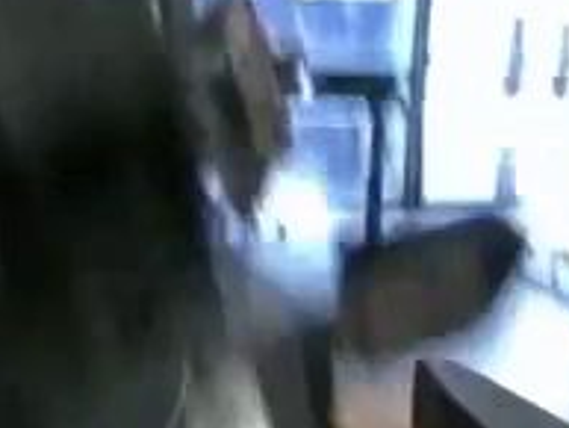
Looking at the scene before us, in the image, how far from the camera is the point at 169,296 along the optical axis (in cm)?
15.1

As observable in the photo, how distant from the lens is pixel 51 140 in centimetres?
16.1

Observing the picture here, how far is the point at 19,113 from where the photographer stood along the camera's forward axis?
16.1cm

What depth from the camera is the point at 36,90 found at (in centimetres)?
16.3

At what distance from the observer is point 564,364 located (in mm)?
3122

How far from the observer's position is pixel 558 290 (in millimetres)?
3895

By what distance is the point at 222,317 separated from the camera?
146mm
